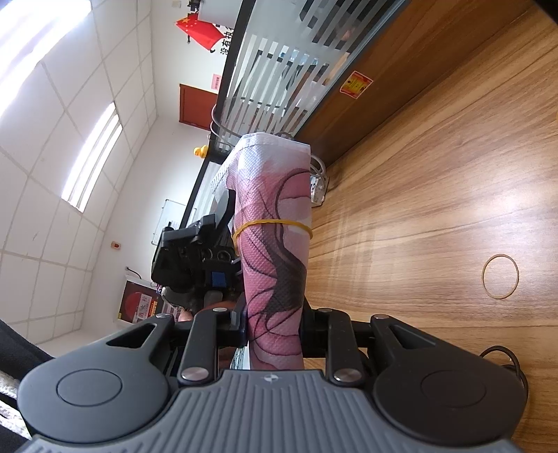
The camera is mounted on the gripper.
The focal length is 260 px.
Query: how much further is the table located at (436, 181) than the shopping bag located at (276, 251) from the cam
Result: 22 centimetres
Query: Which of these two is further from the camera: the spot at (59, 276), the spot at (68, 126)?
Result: The spot at (59, 276)
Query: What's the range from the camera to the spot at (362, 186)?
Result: 52 centimetres
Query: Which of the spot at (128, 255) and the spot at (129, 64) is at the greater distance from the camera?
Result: The spot at (128, 255)
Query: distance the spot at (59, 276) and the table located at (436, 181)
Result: 347 centimetres
